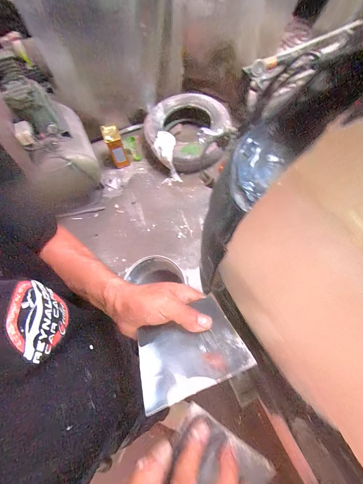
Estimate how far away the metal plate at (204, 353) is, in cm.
26.1
